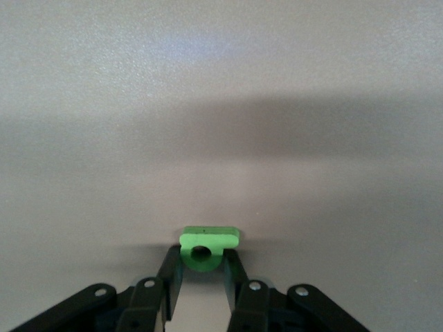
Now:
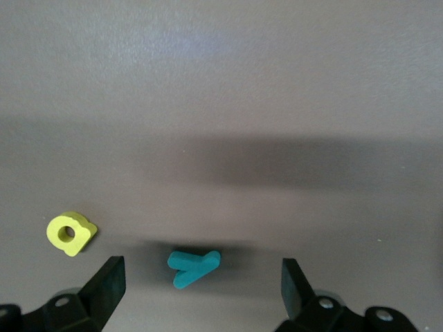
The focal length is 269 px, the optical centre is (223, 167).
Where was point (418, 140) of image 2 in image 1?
[432, 255]
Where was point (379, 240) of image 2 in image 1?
out of view
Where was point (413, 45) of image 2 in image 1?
[417, 168]
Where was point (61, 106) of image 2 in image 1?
[72, 252]
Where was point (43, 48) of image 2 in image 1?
[47, 205]
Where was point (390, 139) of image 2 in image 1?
[401, 256]
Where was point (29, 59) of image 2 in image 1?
[36, 215]
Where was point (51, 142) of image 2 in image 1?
[67, 282]
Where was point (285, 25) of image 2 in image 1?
[279, 163]
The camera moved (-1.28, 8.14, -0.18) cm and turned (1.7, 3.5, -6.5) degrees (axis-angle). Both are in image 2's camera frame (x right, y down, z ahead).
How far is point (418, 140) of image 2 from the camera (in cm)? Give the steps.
In image 1: (432, 255)
Lens distortion: small
With the camera's turn undone = (432, 255) rotated by (-1.7, -3.5, 6.5) degrees = (398, 281)
Parallax in y = 281 − 140 = 141 px
Pixels from centre = 281 − 167 = 114 px
Depth = (focal length × move down − pixels from centre × move ahead) ÷ parallax = (269 × 8.14 − 114 × (-0.18)) ÷ 141 = (2189.66 − (-20.52)) ÷ 141 = 2210.18 ÷ 141 = 15.7 cm
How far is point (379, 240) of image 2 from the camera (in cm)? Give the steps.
In image 1: out of view, so can't triangulate
Depth ≈ 17.0 cm
